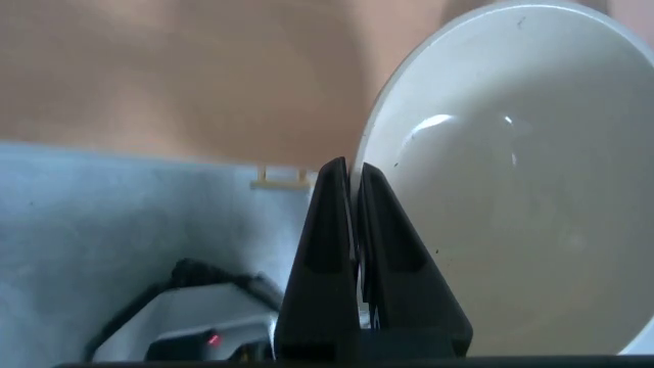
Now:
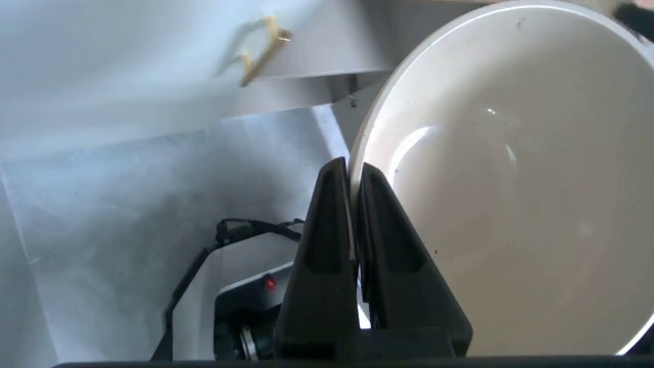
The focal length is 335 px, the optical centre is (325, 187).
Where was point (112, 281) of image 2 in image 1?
[40, 305]
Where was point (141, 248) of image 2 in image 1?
[85, 275]
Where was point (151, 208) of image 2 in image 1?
[110, 233]
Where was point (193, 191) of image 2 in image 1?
[160, 224]
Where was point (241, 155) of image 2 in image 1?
[221, 197]
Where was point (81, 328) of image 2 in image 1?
out of view
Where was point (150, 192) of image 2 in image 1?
[114, 217]
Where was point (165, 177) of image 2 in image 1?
[134, 204]
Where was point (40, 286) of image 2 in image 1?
out of view
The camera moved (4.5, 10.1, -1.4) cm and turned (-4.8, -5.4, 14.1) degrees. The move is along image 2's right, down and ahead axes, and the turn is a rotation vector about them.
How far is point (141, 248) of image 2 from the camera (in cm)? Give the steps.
Match in image 1: (85, 275)
Lens distortion: small
Corrected for the turn = (85, 275) rotated by (4.8, 5.4, -14.1) degrees = (157, 289)
Shift in y = 289 - 248 = 41 px
Pixels from centre = 289 - 187 = 102 px
Depth = (focal length * move down - pixels from centre * move ahead) / shift = (335 * 10.1 - 102 * (-1.4)) / 41 = (3383.5 - (-142.8)) / 41 = 3526.3 / 41 = 86.0 cm
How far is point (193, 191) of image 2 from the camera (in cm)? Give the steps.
Match in image 1: (160, 224)
Lens distortion: small
Corrected for the turn = (160, 224) rotated by (4.8, 5.4, -14.1) degrees = (208, 229)
Shift in y = 229 - 191 = 38 px
Pixels from centre = 229 - 187 = 42 px
Depth = (focal length * move down - pixels from centre * move ahead) / shift = (335 * 10.1 - 42 * (-1.4)) / 38 = (3383.5 - (-58.8)) / 38 = 3442.3 / 38 = 90.6 cm
